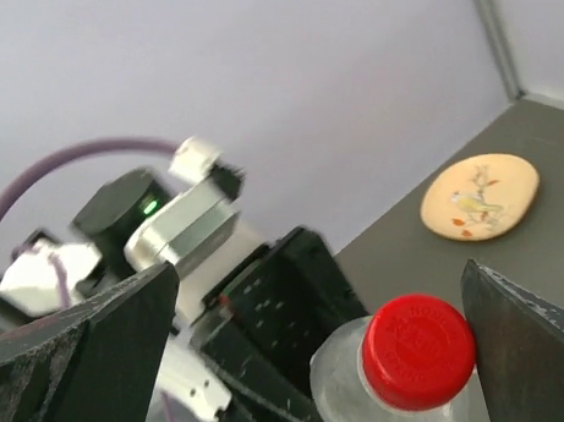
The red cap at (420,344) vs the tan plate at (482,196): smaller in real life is the red cap.
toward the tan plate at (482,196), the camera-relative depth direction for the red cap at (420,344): farther
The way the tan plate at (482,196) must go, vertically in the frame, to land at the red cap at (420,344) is down.
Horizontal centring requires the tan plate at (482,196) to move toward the left.
